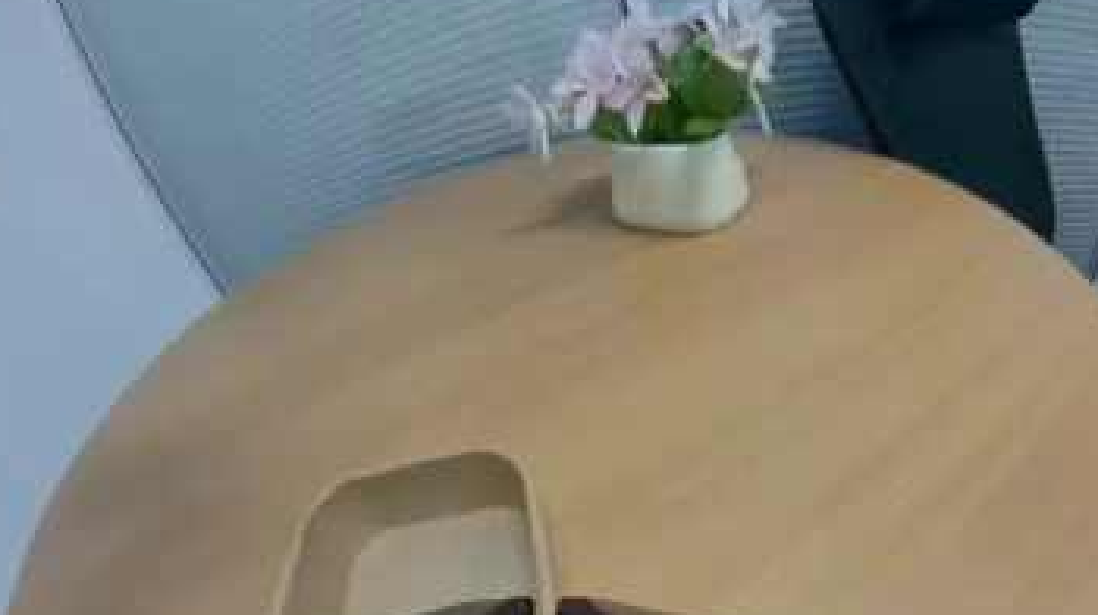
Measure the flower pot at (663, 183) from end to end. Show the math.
Real size ~ 11.1 cm
Edges: (614, 193), (745, 178)
Size in pixels = sqrt((745 - 614)**2 + (193 - 178)**2) = 132 px
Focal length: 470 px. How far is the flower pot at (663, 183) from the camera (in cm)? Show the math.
Distance = focal length * real size / size in pixels = 470 * 11.1 / 132 = 39.5 cm
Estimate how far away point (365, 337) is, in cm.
37.9
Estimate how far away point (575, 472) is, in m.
0.24
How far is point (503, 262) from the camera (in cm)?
42.1
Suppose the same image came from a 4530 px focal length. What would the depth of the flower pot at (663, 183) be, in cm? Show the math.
Distance = focal length * real size / size in pixels = 4530 * 11.1 / 132 = 380.9 cm
